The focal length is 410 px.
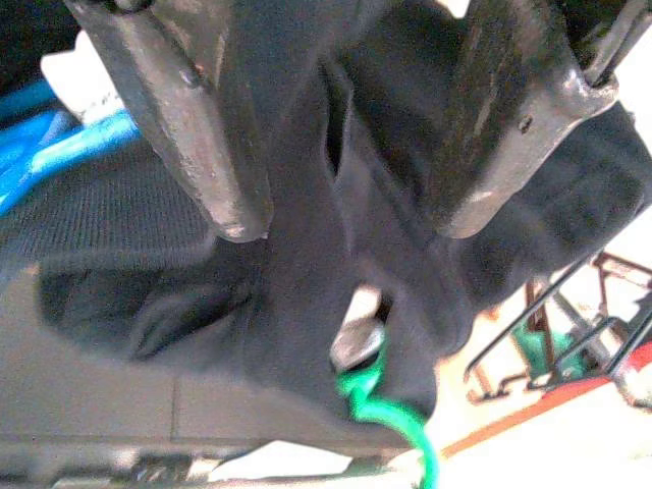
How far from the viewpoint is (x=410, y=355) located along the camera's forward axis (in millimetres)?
151

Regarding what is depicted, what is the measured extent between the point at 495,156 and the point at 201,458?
2.926 ft

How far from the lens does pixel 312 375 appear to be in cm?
14.9

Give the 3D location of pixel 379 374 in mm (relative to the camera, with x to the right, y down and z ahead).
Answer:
(20, 46, 154)

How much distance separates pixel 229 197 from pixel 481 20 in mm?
53

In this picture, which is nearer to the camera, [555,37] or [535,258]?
[555,37]

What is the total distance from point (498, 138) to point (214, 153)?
46mm

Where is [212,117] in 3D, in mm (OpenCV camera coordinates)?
(-17, -20, 62)

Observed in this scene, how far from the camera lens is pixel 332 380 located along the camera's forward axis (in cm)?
15.1

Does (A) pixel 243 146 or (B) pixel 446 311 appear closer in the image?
(A) pixel 243 146

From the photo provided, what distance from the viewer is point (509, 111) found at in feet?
0.208

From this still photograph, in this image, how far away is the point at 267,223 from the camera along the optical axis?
0.321ft

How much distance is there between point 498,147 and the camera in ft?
0.221

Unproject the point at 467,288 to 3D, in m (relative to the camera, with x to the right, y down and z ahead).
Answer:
(0.057, 0.015, 0.167)

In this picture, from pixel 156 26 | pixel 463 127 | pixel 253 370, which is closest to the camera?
pixel 156 26

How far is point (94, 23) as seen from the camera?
5.4cm

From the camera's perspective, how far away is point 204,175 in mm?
70

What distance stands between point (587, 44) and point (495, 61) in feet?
0.041

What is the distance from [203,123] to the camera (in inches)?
2.43

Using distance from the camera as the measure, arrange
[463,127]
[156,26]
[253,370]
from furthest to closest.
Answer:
[253,370], [463,127], [156,26]

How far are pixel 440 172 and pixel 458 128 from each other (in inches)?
0.60

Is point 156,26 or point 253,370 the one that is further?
point 253,370

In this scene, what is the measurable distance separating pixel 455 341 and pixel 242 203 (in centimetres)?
11.1
